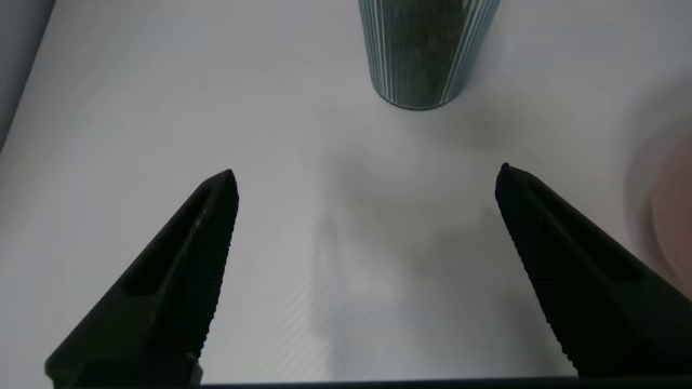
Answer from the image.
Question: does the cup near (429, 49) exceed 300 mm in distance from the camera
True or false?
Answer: false

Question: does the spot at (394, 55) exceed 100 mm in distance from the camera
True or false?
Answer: true

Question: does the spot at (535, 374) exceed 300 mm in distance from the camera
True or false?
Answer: false

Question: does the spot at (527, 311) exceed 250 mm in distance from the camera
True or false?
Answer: false

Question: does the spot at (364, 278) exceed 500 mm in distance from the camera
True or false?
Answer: false

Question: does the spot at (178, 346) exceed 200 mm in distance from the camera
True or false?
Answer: false

